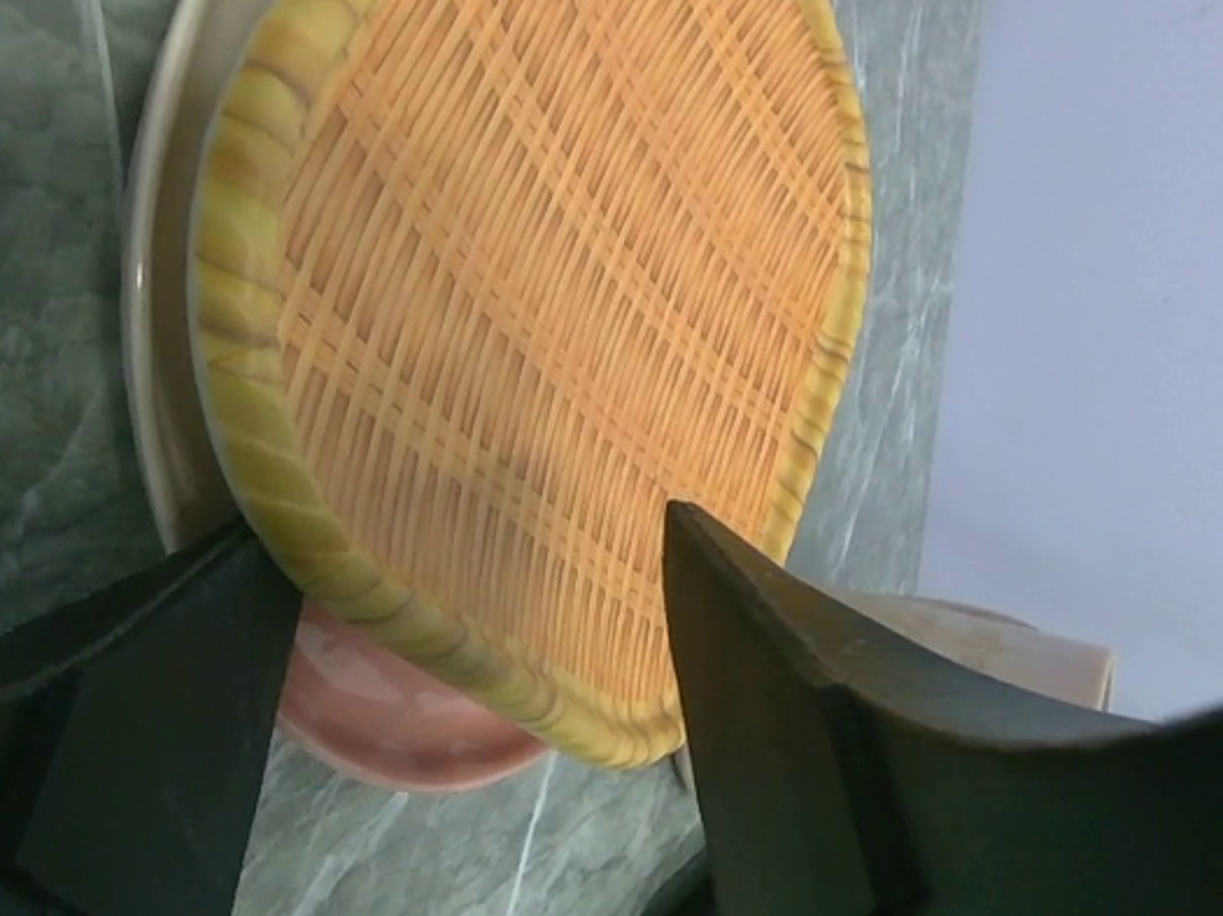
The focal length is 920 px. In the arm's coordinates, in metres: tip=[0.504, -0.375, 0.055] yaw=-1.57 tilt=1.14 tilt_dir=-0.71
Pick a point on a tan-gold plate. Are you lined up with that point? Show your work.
Tan-gold plate: at (532, 222)
Going straight down, the gripper lands at: (422, 506)
Gap right in the picture: about 0.031 m
Gap up in the picture: about 0.050 m
Picture right, in the arm's axes = (cos(yaw), sin(yaw)) = (cos(-1.57), sin(-1.57)) = (0.001, -1.000)
Picture up, in the arm's axes = (-sin(yaw), cos(yaw)) = (1.000, 0.001)
Move = gap right * picture right + gap up * picture up = 0.031 * (0.001, -1.000) + 0.050 * (1.000, 0.001) = (0.050, -0.031) m
Target = tip + move = (0.504, -0.375) + (0.050, -0.031) = (0.554, -0.406) m
Distance to move = sqrt(0.050^2 + (-0.031)^2) = 0.059 m
Lined up (within 0.02 m)? 0.059 >= 0.02, so no
